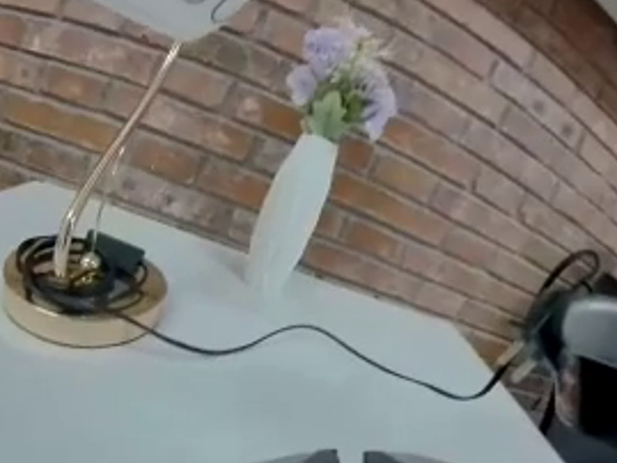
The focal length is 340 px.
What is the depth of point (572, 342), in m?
0.133
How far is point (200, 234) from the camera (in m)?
0.543
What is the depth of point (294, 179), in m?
0.411
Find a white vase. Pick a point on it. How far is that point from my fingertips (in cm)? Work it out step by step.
Where the fingertips would meet: pixel (373, 440), depth ≈ 11.0 cm
White vase: pixel (301, 182), depth ≈ 41.3 cm
Forward = object depth − fingertip depth = 41.3 − 11.0 = 30.3 cm
Right of the fingertips ≈ -6.7 cm
Down from the fingertips ≈ -17.5 cm
Total distance = √(forward² + right² + down²) = √(30.3² + (-6.7)² + (-17.5)²) = 35.6 cm
